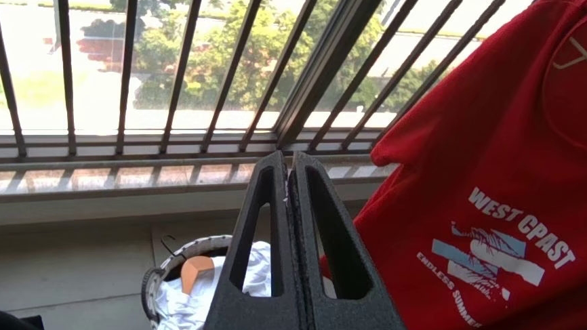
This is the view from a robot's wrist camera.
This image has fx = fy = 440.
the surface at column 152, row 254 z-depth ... 4.6ft
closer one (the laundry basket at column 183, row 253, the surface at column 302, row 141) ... The laundry basket at column 183, row 253
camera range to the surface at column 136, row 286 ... 4.3ft
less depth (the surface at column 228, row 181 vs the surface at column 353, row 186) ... The surface at column 228, row 181
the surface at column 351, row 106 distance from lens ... 4.7ft
